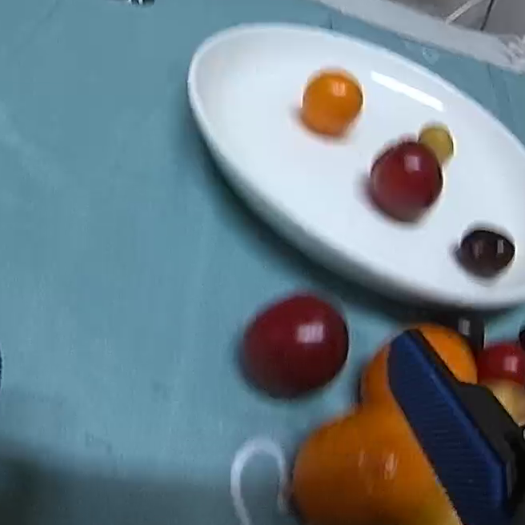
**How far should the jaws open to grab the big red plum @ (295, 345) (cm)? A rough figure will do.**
It measures about 4 centimeters.

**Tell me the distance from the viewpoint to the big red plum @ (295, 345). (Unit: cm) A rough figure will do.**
About 16 centimeters.

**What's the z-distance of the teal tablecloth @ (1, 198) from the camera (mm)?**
Roughly 208 millimeters from the viewpoint.

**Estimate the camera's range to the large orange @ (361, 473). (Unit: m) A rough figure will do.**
I'd say 0.12 meters.

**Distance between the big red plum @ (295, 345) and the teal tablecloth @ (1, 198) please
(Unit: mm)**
My estimate is 139 millimeters.

